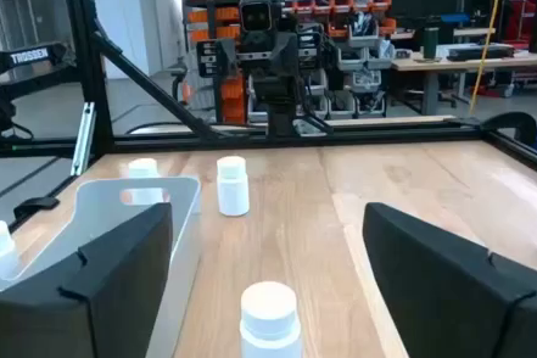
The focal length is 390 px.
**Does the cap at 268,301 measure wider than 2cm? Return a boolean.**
true

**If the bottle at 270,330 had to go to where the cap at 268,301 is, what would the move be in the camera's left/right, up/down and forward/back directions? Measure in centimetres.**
left by 0.1cm, up by 1.5cm and forward by 0.9cm

